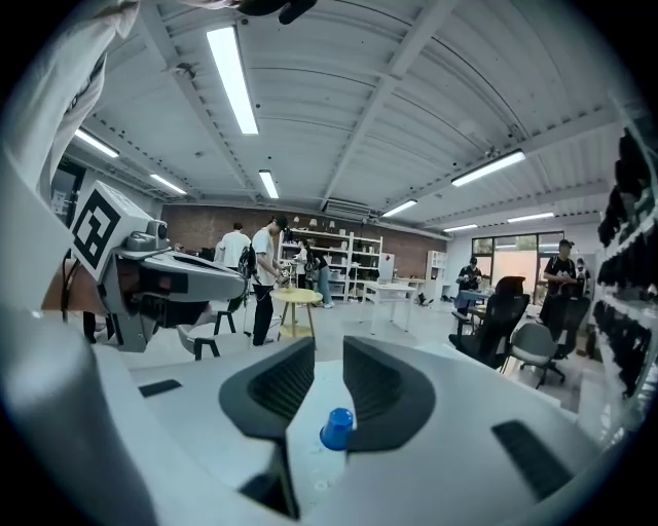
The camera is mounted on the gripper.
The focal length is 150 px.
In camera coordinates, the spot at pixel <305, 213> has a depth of 180 in.
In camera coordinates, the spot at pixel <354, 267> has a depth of 175 in.
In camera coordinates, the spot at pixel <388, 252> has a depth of 193 in.
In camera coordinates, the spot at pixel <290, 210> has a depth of 175 in.
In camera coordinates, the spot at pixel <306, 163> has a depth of 102 in.
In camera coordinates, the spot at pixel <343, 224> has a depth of 185 in.
